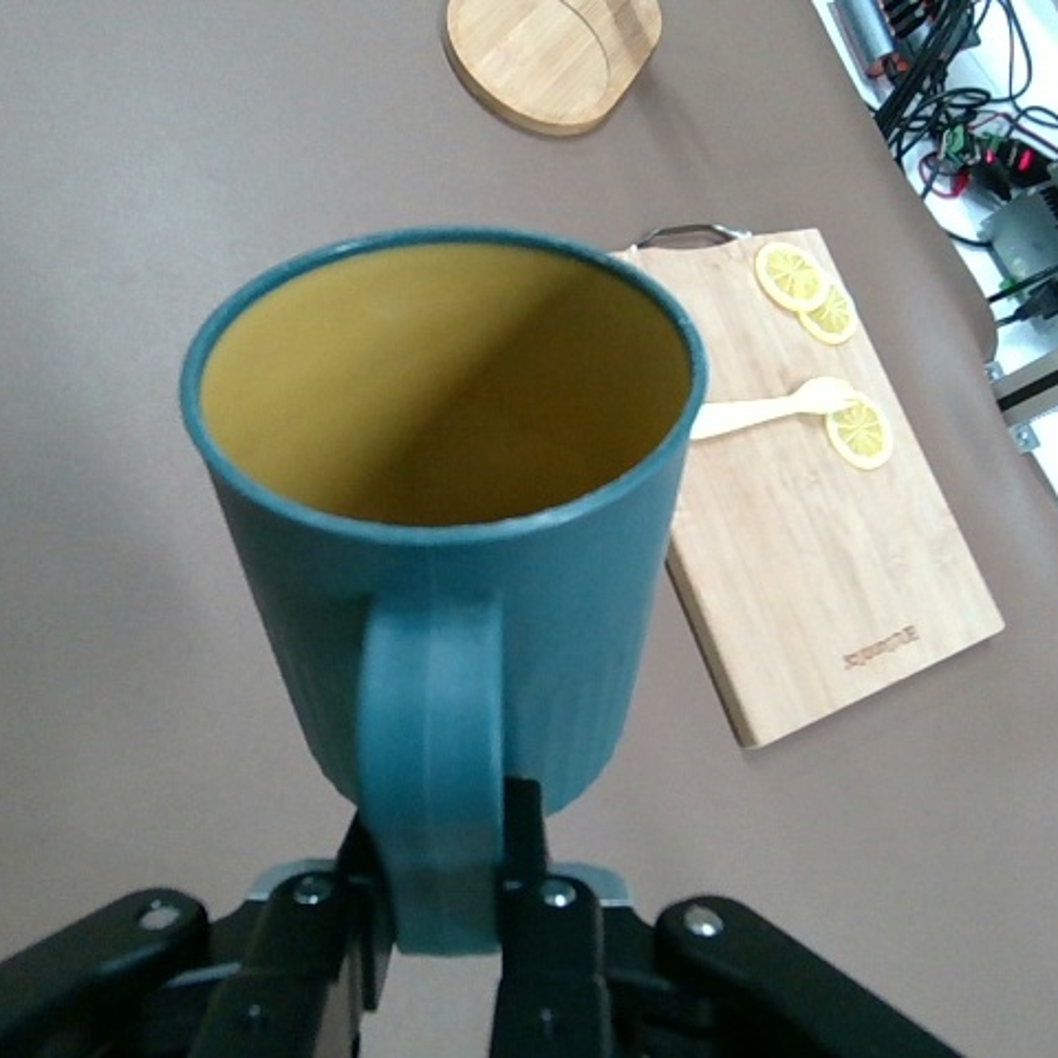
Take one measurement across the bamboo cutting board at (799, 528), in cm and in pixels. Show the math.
Physical size ≈ 32.5 cm
Opposite edges: (668, 250), (876, 690)
Size in the image = √((876 − 668)² + (690 − 250)²) = 487 px
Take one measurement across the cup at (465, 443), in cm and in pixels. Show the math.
Physical size ≈ 10.6 cm
Opposite edges: (385, 234), (593, 779)
Size in the image = √((593 − 385)² + (779 − 234)²) = 583 px
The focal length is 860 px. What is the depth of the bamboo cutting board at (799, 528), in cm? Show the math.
Depth = focal length × physical size ÷ size in the image = 860 × 32.5 ÷ 487 = 57.4 cm
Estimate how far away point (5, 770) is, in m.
0.370
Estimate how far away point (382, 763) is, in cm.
10.2
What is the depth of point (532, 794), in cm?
15.1
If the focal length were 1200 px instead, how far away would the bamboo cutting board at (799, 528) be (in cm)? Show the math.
Depth = focal length × physical size ÷ size in the image = 1200 × 32.5 ÷ 487 = 80.1 cm
